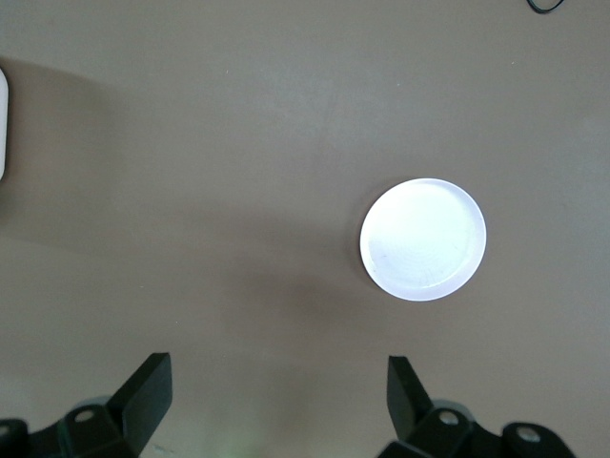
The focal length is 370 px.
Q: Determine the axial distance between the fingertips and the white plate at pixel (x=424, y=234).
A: 391 millimeters
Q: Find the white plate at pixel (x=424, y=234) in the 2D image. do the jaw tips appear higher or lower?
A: Lower
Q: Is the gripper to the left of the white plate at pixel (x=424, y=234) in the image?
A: Yes
